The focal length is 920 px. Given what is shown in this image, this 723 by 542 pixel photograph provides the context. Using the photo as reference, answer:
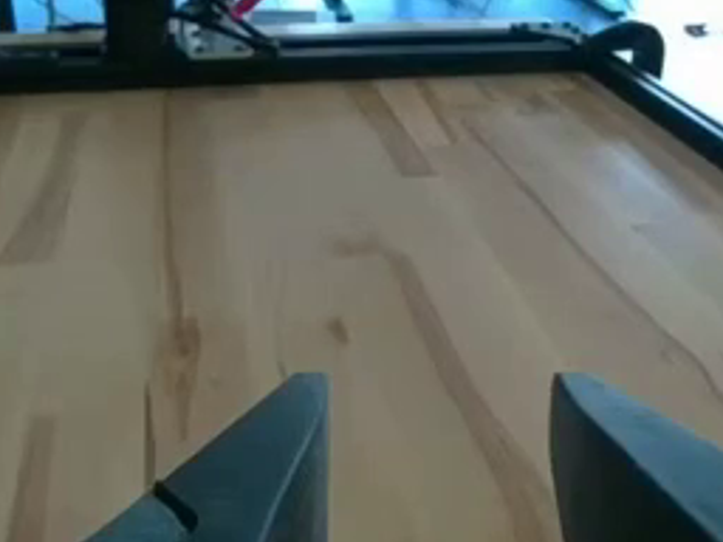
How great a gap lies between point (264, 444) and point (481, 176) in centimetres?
49.6

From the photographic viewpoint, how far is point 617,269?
464mm

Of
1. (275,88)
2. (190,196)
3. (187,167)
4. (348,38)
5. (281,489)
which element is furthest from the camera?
(348,38)

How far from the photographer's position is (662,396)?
1.207 ft

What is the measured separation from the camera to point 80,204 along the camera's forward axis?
0.52m

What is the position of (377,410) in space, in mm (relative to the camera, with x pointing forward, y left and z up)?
(358, -6, -54)

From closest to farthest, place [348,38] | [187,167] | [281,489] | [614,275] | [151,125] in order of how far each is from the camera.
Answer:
[281,489] → [614,275] → [187,167] → [151,125] → [348,38]

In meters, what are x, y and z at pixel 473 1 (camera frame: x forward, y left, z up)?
(4.003, -0.487, 1.175)

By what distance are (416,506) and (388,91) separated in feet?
1.53

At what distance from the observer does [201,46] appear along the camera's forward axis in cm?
74.0

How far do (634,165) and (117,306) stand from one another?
34.5 cm

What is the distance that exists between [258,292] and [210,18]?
364 mm

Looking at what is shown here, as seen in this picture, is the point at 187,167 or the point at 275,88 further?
the point at 275,88

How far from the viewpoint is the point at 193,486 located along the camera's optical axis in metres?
0.08

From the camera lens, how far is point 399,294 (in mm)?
437

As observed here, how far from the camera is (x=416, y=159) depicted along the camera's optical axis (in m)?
0.59

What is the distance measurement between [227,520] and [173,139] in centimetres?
56.7

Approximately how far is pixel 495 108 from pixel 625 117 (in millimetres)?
95

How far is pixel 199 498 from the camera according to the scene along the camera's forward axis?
0.07 m

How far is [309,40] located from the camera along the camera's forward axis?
2.562ft

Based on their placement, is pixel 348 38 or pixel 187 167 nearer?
pixel 187 167

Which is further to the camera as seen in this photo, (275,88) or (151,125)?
(275,88)

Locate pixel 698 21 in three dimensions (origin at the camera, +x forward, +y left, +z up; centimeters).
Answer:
(392.4, -145.0, 107.4)
